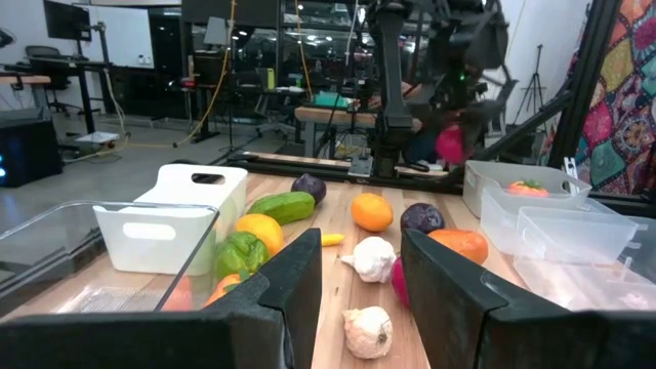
- Up/down (gripper camera) from the gripper axis to the produce at x=367, y=323: down
- the orange fruit at x=463, y=241 lateral displacement from the gripper axis: right 0.156m
- the produce at x=367, y=323 lateral position vs fingertips: right 0.022m
